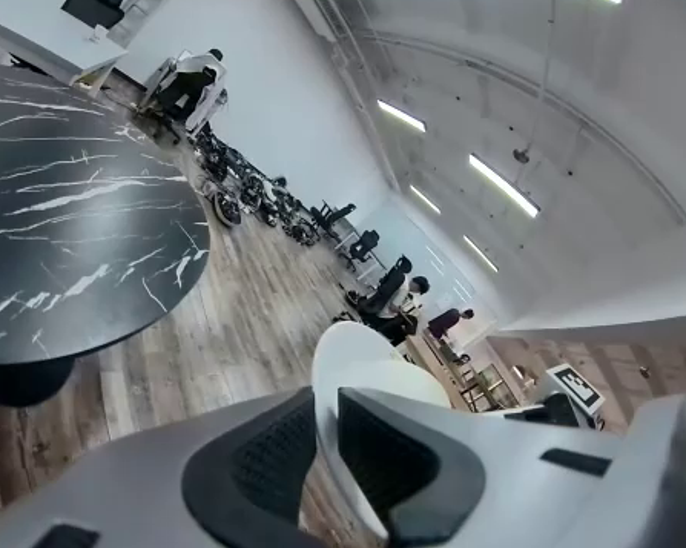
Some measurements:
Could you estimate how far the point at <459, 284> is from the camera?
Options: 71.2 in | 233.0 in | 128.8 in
233.0 in
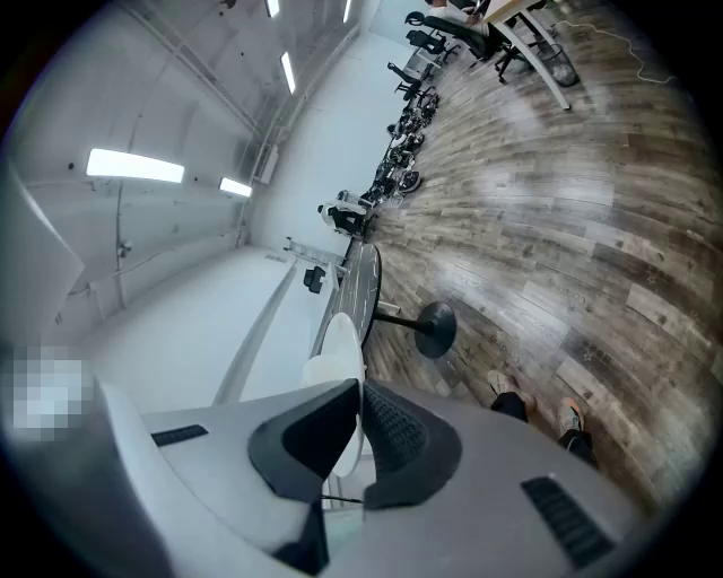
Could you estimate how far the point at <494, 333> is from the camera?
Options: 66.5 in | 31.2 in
31.2 in
